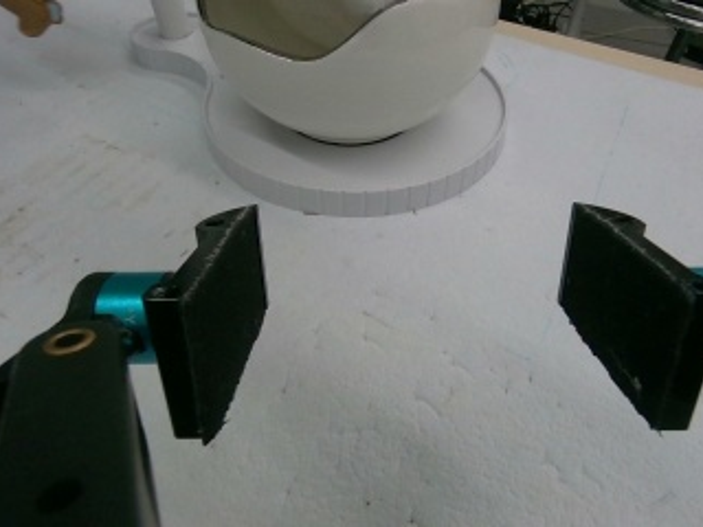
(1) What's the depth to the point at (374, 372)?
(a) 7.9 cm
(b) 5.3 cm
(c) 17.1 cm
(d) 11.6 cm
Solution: c
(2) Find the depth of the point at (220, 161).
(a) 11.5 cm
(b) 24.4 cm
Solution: b
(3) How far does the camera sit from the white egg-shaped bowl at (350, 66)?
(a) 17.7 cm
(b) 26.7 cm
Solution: a
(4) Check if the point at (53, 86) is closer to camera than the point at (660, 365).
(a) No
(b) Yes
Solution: a
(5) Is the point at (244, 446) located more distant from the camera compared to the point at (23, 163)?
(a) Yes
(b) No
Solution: b
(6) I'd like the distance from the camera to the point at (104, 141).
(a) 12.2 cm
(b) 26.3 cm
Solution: b
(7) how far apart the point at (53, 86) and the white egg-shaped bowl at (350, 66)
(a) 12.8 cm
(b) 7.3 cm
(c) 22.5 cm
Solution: c
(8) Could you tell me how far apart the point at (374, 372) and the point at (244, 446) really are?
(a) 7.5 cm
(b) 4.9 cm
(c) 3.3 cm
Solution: b
